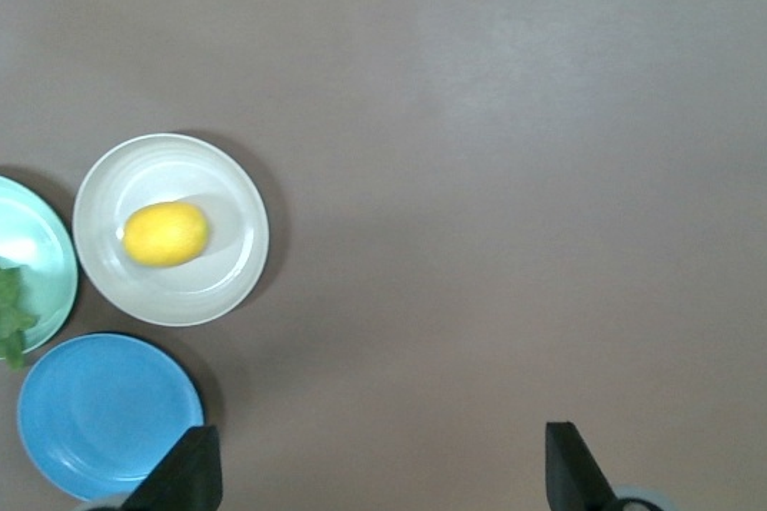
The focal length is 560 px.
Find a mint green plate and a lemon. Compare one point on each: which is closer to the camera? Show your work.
Mint green plate: pixel (9, 224), depth ~ 57.3 cm
Lemon: pixel (165, 234), depth ~ 51.4 cm
Comparison: 51.4 < 57.3
Closer: lemon
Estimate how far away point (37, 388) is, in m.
0.585
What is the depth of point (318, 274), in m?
0.585
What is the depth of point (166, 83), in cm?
55.9
